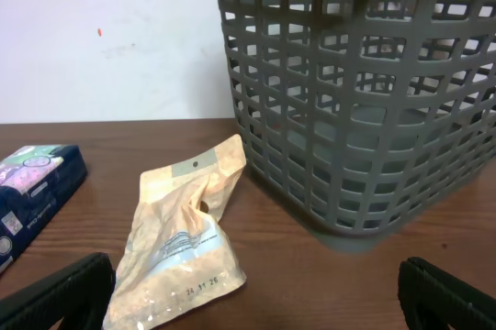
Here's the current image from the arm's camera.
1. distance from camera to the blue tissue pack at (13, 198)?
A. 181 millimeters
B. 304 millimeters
B. 304 millimeters
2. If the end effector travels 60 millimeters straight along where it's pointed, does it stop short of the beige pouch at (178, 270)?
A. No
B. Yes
B. Yes
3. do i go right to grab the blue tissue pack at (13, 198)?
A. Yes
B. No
B. No
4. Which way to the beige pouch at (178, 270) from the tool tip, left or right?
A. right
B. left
B. left
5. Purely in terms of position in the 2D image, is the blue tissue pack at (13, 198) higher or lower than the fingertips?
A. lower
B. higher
B. higher
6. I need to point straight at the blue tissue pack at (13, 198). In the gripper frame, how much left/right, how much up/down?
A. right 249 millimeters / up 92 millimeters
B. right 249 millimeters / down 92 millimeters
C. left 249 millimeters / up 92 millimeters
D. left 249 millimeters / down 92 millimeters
D. left 249 millimeters / down 92 millimeters
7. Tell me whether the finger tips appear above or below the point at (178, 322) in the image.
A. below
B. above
B. above
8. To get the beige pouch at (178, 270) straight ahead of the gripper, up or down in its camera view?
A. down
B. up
A. down
